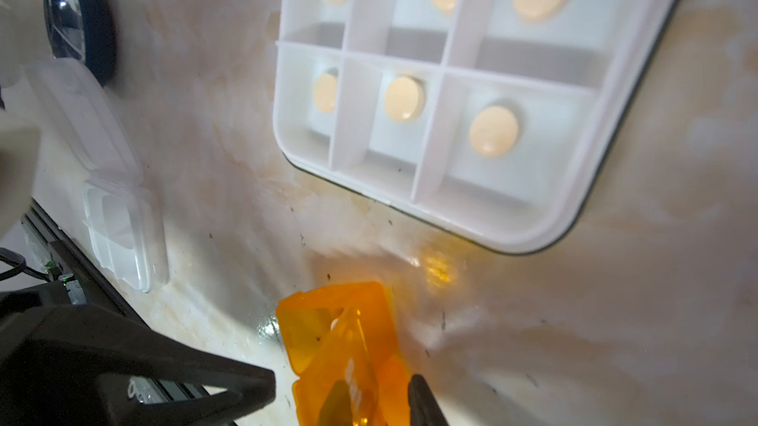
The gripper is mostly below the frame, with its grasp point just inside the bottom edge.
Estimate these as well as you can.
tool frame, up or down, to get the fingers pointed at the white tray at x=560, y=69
For pointing at the white tray at x=560, y=69, the required vertical shift in the gripper's frame is up.
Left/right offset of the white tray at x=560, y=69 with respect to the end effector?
The arm's lateral step to align the jaws with the white tray at x=560, y=69 is 4.0 cm to the right.
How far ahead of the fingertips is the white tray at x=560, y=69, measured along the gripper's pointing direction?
To be level with the white tray at x=560, y=69, the gripper must still advance 1.2 cm.
